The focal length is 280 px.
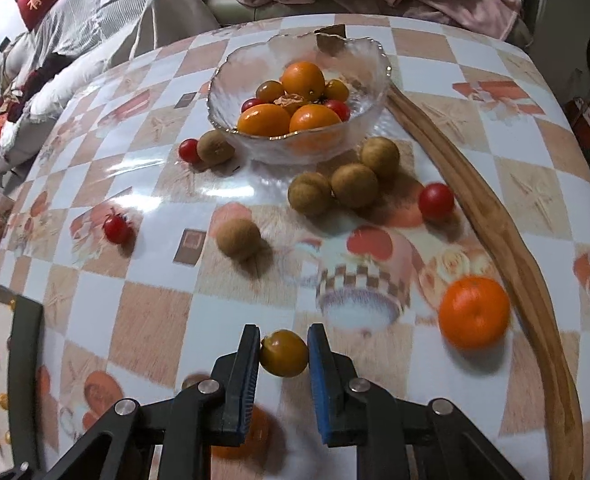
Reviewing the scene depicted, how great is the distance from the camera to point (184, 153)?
197mm

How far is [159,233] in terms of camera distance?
0.188 meters

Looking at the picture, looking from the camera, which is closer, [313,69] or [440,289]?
[440,289]

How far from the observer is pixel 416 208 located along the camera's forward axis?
0.521 feet

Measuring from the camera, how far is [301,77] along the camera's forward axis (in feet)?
0.590

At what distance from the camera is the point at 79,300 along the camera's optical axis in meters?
0.182

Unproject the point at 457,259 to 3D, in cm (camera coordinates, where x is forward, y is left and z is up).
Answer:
(14.2, -9.5, -1.0)

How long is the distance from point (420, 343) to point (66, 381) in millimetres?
274

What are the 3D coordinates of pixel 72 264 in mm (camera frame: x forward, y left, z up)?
(200, 210, -18)

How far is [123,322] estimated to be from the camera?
165 mm

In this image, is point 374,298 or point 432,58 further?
point 432,58

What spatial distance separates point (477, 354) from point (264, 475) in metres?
0.137

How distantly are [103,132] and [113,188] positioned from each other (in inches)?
5.04

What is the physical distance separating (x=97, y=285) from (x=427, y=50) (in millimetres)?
386

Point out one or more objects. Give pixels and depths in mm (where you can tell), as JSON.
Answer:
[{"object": "glass bowl", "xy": [217, 91]}, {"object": "curved wooden tray", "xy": [510, 245], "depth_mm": 127}, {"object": "yellow-brown cherry tomato", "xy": [284, 354], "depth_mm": 108}]

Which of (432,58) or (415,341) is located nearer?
(415,341)

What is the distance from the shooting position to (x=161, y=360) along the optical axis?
0.150 m

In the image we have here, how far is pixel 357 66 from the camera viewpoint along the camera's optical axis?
0.587 feet
